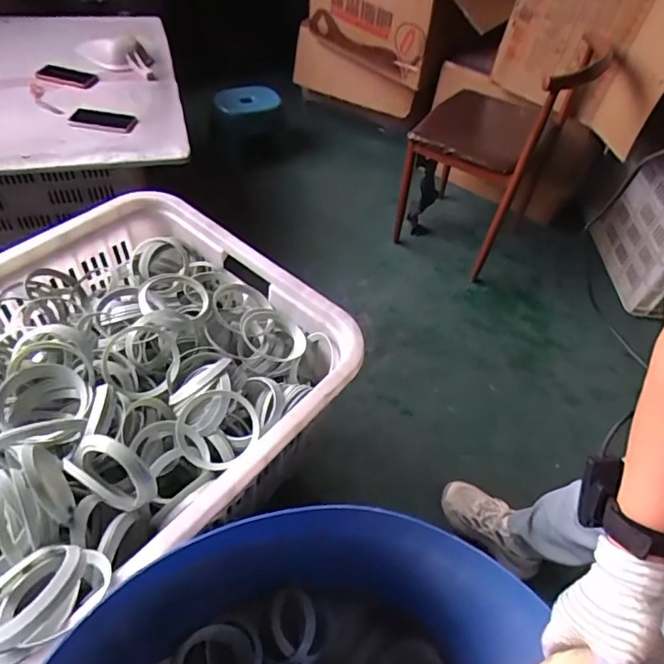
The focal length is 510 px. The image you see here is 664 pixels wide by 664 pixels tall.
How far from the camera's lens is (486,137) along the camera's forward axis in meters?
1.394

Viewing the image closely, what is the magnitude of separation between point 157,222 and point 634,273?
1.393m

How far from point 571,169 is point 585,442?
0.863 meters

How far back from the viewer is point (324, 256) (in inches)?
69.94

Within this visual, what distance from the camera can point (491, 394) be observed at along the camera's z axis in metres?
1.388

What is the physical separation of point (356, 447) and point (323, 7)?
54.52 inches

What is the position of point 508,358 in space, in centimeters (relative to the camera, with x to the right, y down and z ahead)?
(51.0, 7.7, 147.1)

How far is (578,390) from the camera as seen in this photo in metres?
1.361

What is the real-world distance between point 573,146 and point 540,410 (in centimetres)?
82.1

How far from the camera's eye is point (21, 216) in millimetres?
1467

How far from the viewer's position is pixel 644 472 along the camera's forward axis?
41.2 centimetres

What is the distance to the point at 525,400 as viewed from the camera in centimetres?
136.8

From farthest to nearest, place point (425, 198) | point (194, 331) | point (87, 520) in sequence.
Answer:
point (425, 198)
point (194, 331)
point (87, 520)

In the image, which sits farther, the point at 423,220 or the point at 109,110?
the point at 423,220

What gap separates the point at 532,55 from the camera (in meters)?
1.447

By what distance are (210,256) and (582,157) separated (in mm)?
1233

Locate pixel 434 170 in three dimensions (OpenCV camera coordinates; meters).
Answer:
(0.318, -0.501, 1.578)

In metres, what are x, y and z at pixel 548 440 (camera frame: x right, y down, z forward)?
(0.546, 0.274, 1.279)

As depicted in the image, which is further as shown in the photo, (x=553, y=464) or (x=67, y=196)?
(x=67, y=196)

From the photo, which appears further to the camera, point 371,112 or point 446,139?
point 371,112

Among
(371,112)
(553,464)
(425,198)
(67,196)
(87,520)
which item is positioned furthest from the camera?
(371,112)

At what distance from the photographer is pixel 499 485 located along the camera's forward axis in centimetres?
122.2

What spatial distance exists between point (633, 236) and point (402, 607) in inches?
52.11
